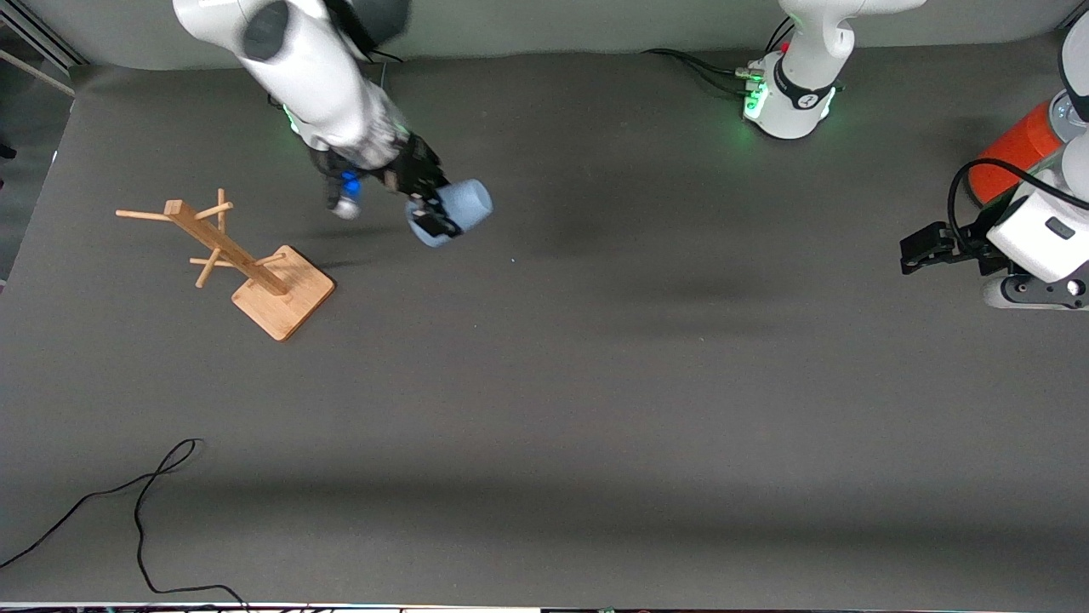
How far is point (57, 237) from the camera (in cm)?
122.2
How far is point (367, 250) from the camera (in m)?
1.17
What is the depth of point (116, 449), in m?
1.05
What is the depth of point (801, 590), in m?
0.92
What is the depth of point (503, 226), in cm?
118.4
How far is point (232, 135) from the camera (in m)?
1.30
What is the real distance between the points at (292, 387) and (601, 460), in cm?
60.8
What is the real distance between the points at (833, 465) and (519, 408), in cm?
56.9
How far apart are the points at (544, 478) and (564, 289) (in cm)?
36.9
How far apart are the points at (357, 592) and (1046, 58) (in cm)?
183.4
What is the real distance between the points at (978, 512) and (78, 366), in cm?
170.0
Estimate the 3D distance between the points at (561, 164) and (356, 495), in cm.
78.1
